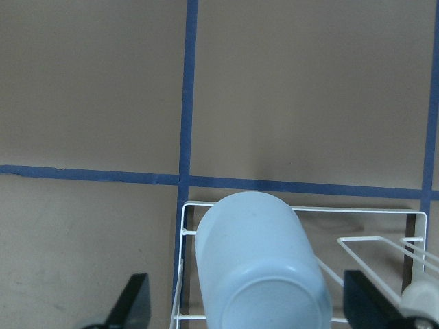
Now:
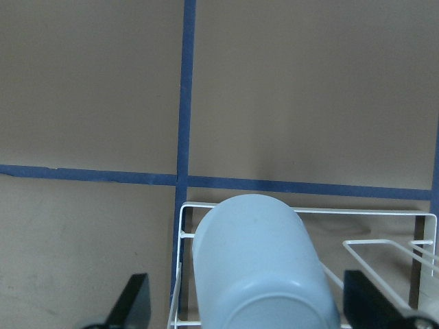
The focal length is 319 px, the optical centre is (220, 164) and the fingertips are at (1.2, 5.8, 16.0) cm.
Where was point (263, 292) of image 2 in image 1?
[261, 276]
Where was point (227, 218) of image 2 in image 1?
[227, 213]
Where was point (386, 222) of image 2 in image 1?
[378, 220]
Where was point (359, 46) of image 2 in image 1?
[354, 51]
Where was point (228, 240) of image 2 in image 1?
[229, 232]
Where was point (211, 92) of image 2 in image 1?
[212, 97]
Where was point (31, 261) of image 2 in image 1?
[38, 258]
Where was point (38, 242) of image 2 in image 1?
[46, 239]
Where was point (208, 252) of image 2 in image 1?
[210, 243]
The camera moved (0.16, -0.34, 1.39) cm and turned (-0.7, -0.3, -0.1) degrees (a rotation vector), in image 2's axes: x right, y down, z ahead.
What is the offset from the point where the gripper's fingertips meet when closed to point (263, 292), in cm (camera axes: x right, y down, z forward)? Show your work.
Match in image 1: (261, 276)
Lens distortion: small
Without the rotation = (261, 276) rotated by (0.7, 0.3, 0.1) degrees = (262, 272)
Shift in y = 272 − 292 = -20 px
Pixels from centre = 272 − 164 = 108 px
Depth = (focal length × move down − pixels from centre × move ahead) / shift = (319 × (-0.34) − 108 × 1.39) / (-20) = (-108.46 − 150.12) / (-20) = -258.58 / (-20) = 12.9 cm
Right of the camera = (x − centre x) × depth / focal length = (263 − 220) × 12.9 / 319 = 1.7 cm
Down from the camera = (y − centre y) × depth / focal length = (292 − 164) × 12.9 / 319 = 5.2 cm
From the fingertips = (right, down, depth) − fingertips = (1.7, 5.2, 12.9) − (1.2, 5.8, 16.0) = (0.5, -0.6, -3.1) cm
Is that point where the fingertips would close? maybe
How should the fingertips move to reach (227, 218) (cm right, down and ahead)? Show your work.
Match in image 1: (227, 213)
Lens distortion: small
Without the rotation = (227, 213) rotated by (0.7, 0.3, 0.1) degrees = (229, 209)
Shift in y = 209 − 218 = -9 px, too small to triangulate
Depth by eye ≈ 17.4 cm
Right of the camera = (x − centre x) × depth / focal length = (227 − 220) × 17.4 / 319 = 0.4 cm
Down from the camera = (y − centre y) × depth / focal length = (218 − 164) × 17.4 / 319 = 2.9 cm
From the fingertips = (right, down, depth) − fingertips = (0.4, 2.9, 17.4) − (1.2, 5.8, 16.0) = (-0.8, -2.9, 1.4) cm
Is that point where the fingertips would close? no
